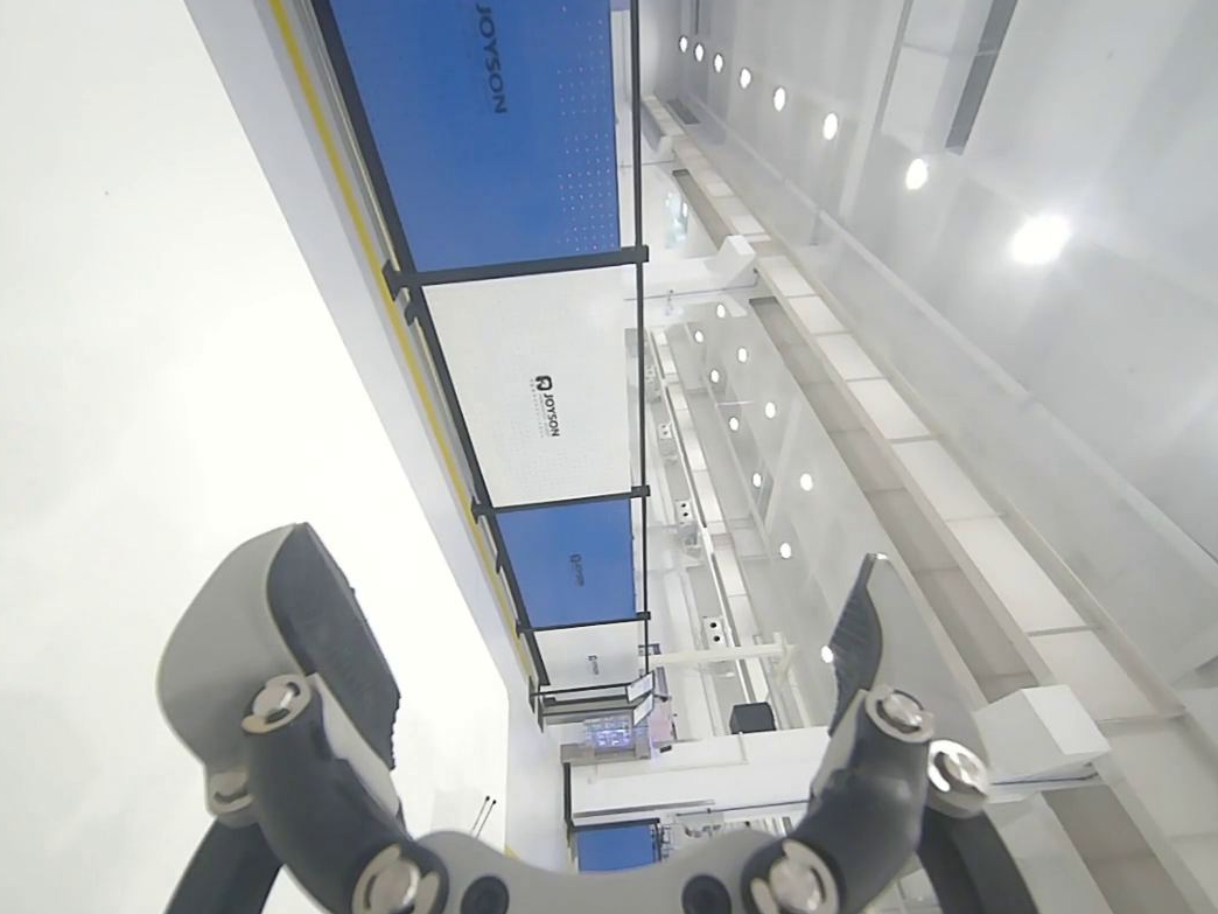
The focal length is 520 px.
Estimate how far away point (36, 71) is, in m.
0.208
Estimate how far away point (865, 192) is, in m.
4.006
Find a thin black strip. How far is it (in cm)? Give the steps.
Position in the image: (622, 257)
Opposite edges: (398, 282), (648, 253)
Apparent size = sqrt((648 - 398)^2 + (282 - 253)^2) = 252 px
Actual size ≈ 105.1 cm
Depth = focal length * actual size / apparent size = 520 * 105.1 / 252 = 216.9 cm
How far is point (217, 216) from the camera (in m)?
0.316
